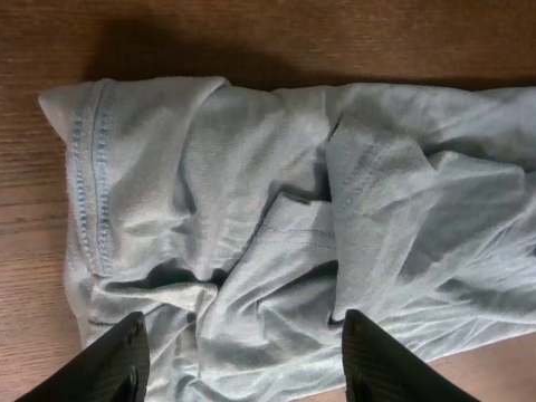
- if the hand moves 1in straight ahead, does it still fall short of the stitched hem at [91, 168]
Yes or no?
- Yes.
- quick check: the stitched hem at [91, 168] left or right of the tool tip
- Left.
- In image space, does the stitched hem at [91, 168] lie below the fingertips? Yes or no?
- No.
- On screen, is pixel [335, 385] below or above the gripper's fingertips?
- Below.
